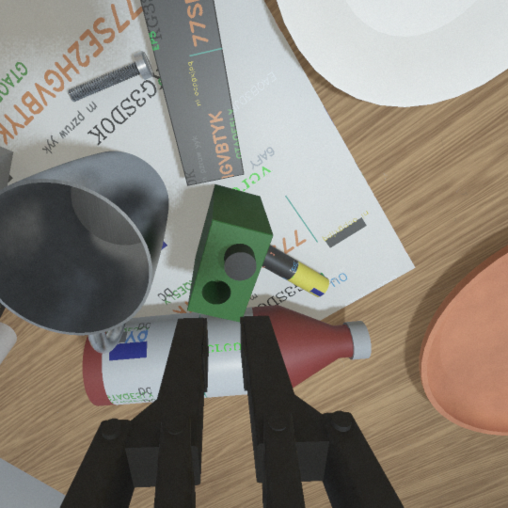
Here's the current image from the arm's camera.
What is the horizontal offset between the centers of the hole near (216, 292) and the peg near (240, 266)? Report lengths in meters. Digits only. 0.03
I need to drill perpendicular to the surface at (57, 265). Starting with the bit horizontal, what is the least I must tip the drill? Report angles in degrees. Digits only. 3
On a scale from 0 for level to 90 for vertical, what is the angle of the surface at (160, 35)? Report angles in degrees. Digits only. 0
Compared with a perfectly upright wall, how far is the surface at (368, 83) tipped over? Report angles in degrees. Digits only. 62
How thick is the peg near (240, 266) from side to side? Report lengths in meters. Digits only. 0.02
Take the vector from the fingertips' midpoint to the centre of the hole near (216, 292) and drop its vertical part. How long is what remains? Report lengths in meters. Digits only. 0.03
